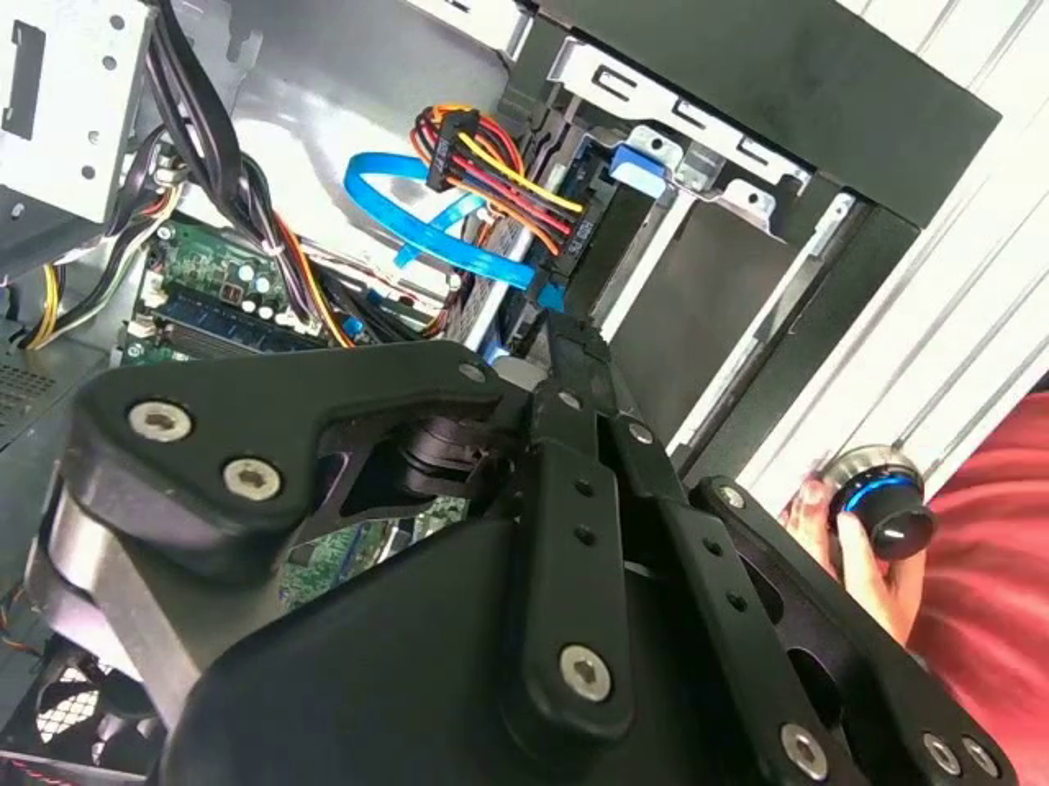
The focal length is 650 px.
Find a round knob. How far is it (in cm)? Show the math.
Position in the image: (876, 483)
Opposite edges: (861, 450), (896, 559)
Size in pixels = √((896 − 861)² + (559 − 450)²) = 114 px
Real size ≈ 7.5 cm
Depth = focal length × real size / size in pixels = 650 × 7.5 / 114 = 42.8 cm
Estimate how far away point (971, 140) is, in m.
0.183
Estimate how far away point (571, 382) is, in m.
0.133
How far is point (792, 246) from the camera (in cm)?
20.3
